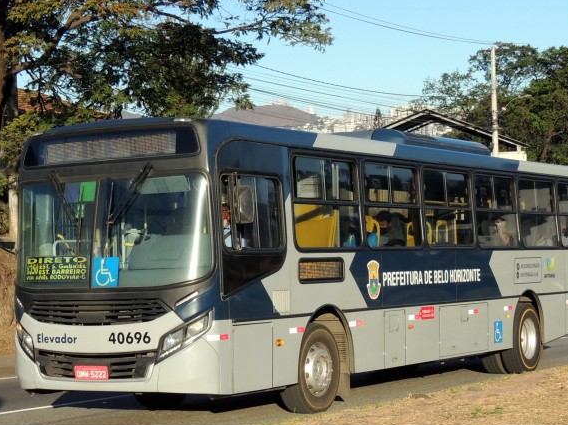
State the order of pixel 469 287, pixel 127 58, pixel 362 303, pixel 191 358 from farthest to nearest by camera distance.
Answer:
pixel 127 58, pixel 469 287, pixel 362 303, pixel 191 358

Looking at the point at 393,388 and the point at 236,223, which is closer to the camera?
the point at 236,223

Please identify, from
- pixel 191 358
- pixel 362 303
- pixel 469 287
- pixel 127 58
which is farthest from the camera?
pixel 127 58

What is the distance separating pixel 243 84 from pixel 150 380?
14155 millimetres

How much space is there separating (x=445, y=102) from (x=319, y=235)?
6526 cm

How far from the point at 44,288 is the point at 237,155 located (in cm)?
250

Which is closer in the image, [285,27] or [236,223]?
[236,223]

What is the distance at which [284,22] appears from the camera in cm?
2249

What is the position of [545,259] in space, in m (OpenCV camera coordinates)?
(4.36, 0.78, 17.97)

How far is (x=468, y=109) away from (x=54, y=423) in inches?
2575

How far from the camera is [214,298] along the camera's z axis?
10.9 metres

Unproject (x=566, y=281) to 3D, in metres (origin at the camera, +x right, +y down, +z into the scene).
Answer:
(4.89, 1.19, 18.64)

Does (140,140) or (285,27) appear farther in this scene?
(285,27)

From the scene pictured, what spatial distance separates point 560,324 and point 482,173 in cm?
350

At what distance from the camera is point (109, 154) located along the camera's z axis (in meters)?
11.6

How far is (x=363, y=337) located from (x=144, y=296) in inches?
137

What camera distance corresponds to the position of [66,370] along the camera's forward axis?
11253mm

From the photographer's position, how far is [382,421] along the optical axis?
10.6 metres

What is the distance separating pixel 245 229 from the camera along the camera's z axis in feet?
37.9

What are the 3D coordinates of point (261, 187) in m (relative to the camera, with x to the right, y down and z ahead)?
(-0.25, -0.28, 11.95)

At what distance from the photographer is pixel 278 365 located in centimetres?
1173

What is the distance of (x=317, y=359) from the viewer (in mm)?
12561

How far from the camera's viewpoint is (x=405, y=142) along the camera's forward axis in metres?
15.7
